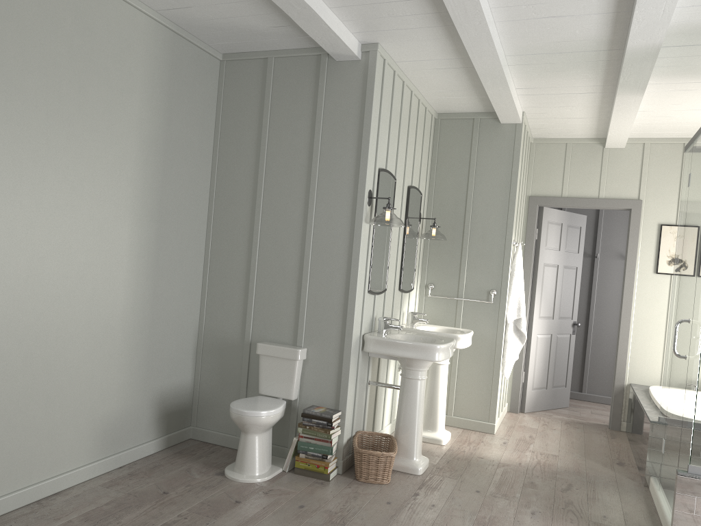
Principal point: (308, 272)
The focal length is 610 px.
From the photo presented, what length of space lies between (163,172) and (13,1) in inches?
51.8

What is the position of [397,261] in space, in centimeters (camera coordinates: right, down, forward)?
(69, -8, 470)

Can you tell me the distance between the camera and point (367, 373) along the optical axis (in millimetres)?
4276

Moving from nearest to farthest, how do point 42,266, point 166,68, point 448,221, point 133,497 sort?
1. point 42,266
2. point 133,497
3. point 166,68
4. point 448,221

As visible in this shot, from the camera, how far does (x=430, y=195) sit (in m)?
5.48

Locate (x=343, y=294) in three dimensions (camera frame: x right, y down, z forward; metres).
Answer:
(0.23, 0.14, 3.94)

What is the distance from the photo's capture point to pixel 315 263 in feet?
13.2

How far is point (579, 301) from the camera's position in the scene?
7.11 meters

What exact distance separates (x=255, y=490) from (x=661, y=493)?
2.54 m

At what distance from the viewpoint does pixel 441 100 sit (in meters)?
5.02

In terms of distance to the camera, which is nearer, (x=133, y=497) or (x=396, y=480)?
(x=133, y=497)

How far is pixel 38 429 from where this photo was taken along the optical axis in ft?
10.2

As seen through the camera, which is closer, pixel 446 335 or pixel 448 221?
pixel 446 335

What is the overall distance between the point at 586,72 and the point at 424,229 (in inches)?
74.4

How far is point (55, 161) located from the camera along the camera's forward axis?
121 inches

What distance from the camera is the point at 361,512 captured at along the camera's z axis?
3347 millimetres

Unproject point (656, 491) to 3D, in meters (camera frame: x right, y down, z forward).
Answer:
(2.24, 1.41, 3.89)

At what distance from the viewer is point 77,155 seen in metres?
3.20

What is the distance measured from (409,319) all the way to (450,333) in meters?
0.38

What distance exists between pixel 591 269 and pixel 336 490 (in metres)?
4.84

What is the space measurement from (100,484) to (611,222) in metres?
6.14

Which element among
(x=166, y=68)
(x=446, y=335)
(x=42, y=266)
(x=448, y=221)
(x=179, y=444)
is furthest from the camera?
(x=448, y=221)

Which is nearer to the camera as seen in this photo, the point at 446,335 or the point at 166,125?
the point at 166,125
